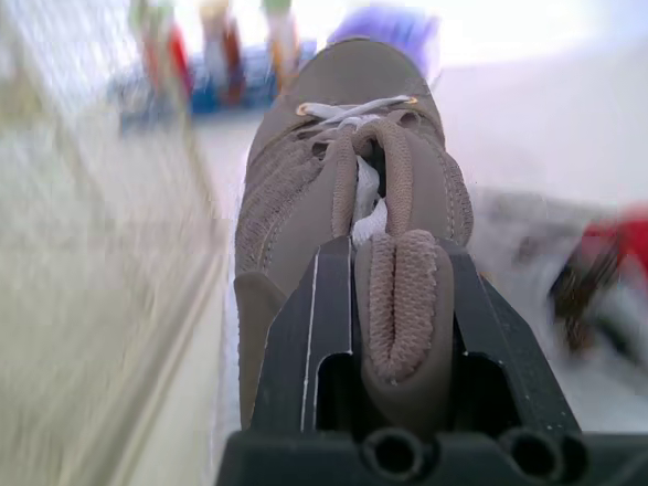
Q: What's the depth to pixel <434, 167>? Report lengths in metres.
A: 0.115 m.
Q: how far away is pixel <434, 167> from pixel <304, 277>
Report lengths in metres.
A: 0.059 m.
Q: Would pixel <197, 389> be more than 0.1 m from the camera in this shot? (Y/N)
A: Y.
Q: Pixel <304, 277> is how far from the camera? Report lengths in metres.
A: 0.075 m.
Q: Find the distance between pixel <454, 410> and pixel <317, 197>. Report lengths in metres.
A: 0.066 m.
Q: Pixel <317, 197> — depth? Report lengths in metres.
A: 0.114 m.
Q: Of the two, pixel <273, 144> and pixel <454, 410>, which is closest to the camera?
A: Pixel <454, 410>.
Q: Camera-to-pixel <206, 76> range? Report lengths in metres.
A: 0.526 m.
